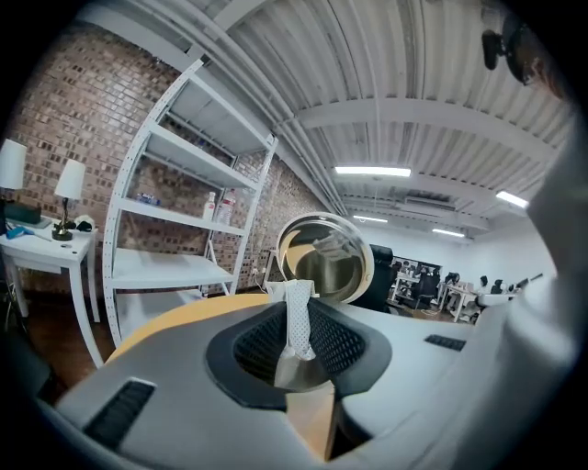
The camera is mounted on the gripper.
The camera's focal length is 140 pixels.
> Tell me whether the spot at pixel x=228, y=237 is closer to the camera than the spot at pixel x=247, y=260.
yes
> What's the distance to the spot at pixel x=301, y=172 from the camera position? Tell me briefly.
The camera is separated from the spot at pixel x=301, y=172 by 275cm.
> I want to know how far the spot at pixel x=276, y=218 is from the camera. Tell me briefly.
The camera sees the spot at pixel x=276, y=218 at a depth of 237cm.
